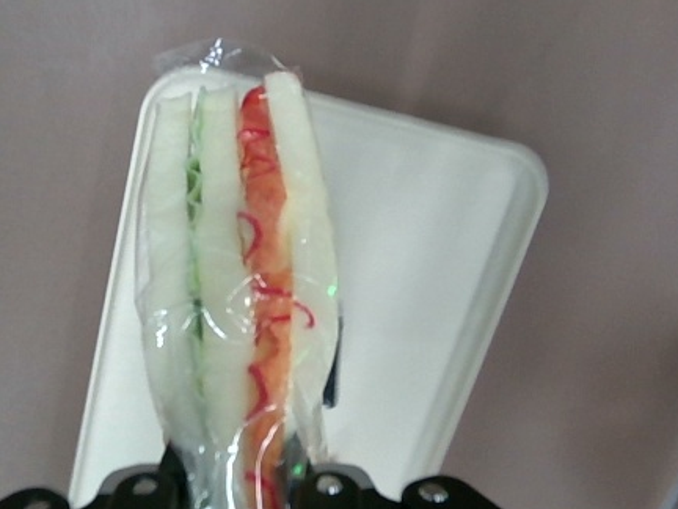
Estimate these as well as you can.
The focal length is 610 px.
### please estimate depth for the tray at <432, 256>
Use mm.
420 mm

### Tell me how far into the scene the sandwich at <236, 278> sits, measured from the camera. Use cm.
14.3 cm

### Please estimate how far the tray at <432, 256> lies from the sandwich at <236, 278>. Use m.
0.290 m

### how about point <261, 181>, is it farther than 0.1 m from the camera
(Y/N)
Y

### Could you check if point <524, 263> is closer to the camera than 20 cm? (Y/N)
N

